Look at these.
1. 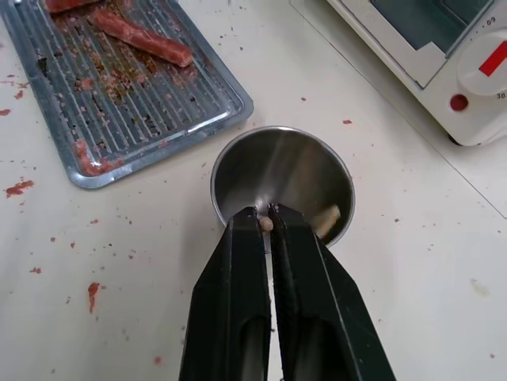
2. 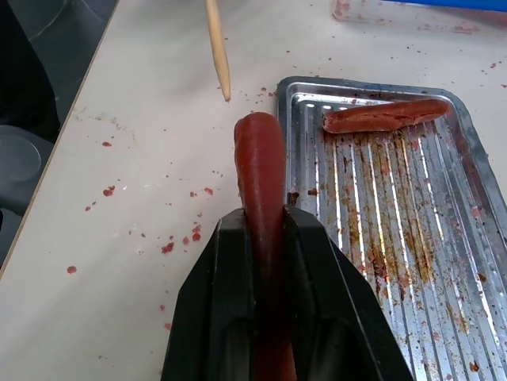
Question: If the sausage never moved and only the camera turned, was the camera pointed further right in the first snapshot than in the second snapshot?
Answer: yes

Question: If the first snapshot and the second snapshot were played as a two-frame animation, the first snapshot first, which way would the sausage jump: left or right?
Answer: right

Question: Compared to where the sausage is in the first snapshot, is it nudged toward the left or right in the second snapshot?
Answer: right

